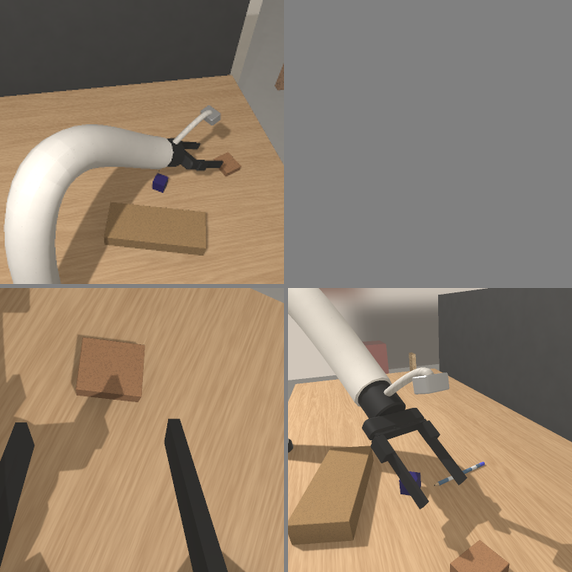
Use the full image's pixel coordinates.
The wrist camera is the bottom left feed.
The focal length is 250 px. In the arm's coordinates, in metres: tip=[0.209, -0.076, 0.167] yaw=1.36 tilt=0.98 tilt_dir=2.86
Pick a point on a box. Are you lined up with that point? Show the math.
Box: at (110, 369)
Where the gripper would land if it went straight down: (95, 449)
Error right in the picture ≈ 0.015 m
Error up in the picture ≈ 0.075 m
Picture right, in the arm's axes = (cos(yaw), sin(yaw)) = (cos(1.36), sin(1.36)) = (0.209, 0.978)
Picture up, in the arm's axes = (-sin(yaw), cos(yaw)) = (-0.978, 0.209)
Move = error right × picture right + error up × picture up = 0.015 × (0.209, 0.978) + 0.075 × (-0.978, 0.209) = (-0.070, 0.030) m
New position = tip + move = (0.209, -0.076) + (-0.070, 0.030) = (0.139, -0.046) m
Distance to move = √((-0.070)² + 0.030²) = 0.076 m
Lined up (within 0.02 m)? 0.076 ≥ 0.02, so no
